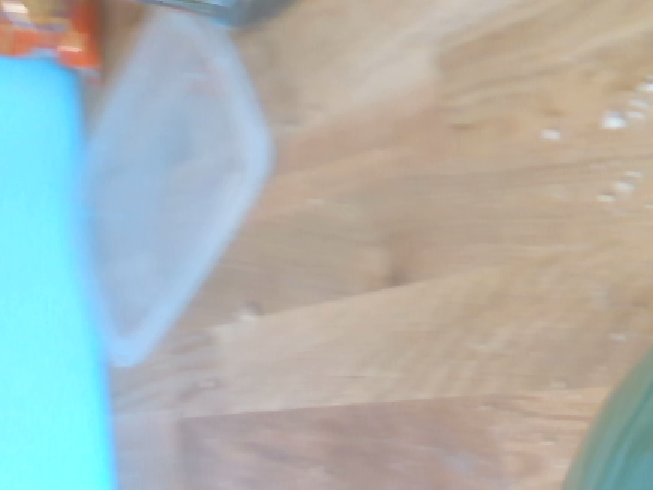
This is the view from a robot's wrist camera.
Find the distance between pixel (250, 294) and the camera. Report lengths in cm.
47.4 centimetres
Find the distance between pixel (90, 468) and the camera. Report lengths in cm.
58.9 centimetres
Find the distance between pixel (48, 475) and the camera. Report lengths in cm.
57.2 centimetres
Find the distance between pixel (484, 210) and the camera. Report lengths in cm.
35.5 centimetres
